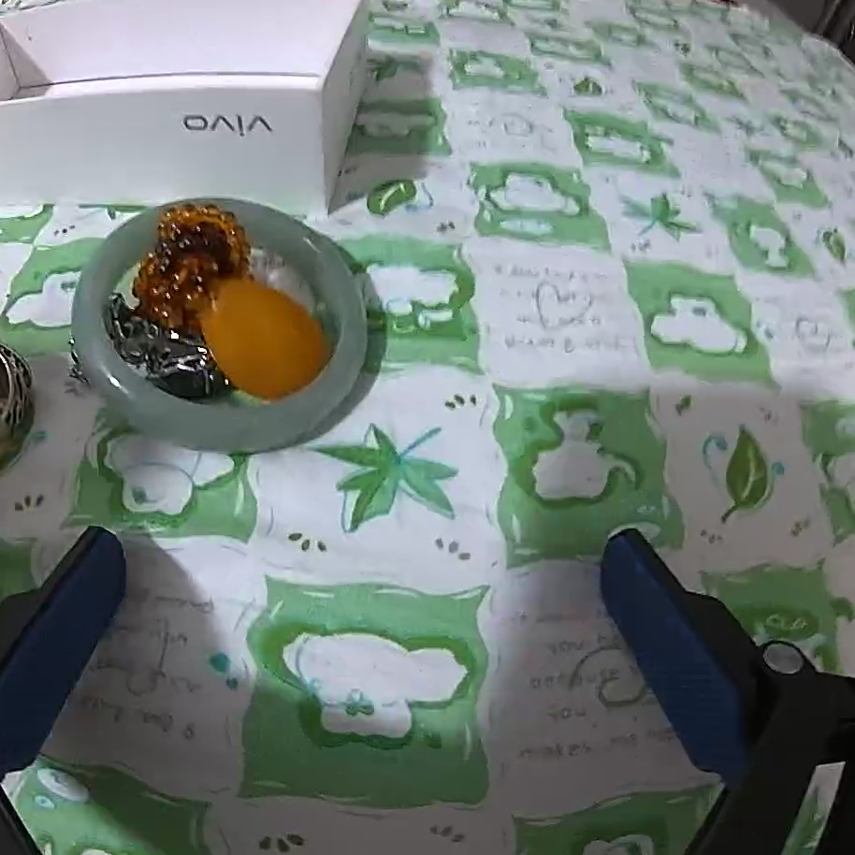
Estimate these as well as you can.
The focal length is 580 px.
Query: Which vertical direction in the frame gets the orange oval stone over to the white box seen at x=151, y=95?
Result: up
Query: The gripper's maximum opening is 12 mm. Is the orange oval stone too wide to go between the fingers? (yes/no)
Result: yes
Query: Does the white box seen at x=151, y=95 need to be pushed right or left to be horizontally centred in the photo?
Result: right
